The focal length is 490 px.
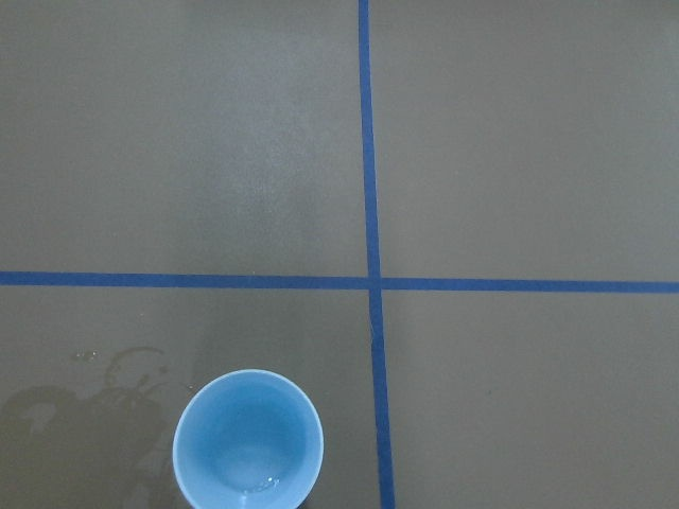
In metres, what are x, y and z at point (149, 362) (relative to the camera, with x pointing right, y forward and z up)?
(-0.132, 0.338, -0.076)

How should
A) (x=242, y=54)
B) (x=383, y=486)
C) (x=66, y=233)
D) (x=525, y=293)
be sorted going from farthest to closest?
1. (x=242, y=54)
2. (x=525, y=293)
3. (x=66, y=233)
4. (x=383, y=486)

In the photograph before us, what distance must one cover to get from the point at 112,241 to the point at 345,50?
0.265 metres

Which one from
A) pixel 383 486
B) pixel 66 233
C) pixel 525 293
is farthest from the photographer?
pixel 525 293

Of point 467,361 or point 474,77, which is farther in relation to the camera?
point 474,77

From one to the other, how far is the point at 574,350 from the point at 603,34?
34.1 cm

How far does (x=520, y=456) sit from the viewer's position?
0.353 metres

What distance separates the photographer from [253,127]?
413 mm

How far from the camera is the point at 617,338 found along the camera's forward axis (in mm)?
395

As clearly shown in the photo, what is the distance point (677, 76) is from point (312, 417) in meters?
0.513

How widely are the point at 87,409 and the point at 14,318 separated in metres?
0.083

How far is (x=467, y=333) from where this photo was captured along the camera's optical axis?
378 millimetres

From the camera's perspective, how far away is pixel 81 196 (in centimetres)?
37.1

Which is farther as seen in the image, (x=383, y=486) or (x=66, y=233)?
(x=66, y=233)

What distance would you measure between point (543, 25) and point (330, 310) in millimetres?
374

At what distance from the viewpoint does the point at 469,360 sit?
371mm

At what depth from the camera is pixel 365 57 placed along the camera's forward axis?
1.491 ft

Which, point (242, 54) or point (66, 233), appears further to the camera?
point (242, 54)

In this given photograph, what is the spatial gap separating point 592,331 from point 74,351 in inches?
15.33

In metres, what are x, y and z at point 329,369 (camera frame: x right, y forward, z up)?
(-0.007, 0.354, -0.085)

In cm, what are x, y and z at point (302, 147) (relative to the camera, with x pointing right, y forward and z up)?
(-3.1, 41.3, 8.9)

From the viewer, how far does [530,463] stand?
352mm

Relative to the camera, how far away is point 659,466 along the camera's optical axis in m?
0.364
